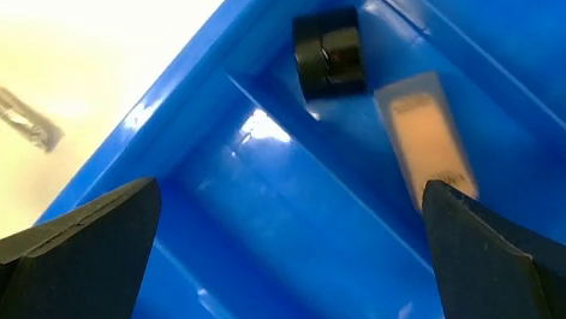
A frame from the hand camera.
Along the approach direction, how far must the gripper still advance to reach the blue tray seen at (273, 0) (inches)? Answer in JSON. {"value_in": 3.6}
